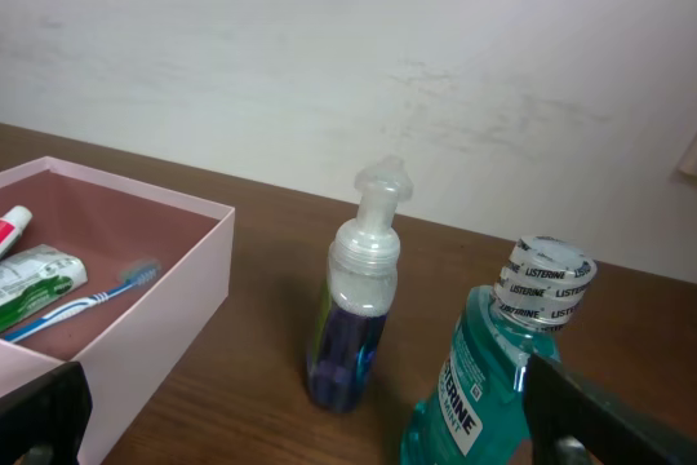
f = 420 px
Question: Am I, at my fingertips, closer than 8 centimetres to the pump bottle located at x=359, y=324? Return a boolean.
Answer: false

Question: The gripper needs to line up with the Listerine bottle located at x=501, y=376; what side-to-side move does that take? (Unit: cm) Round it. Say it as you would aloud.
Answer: right by nine centimetres

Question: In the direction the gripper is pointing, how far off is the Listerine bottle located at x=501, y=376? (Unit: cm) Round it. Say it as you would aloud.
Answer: six centimetres

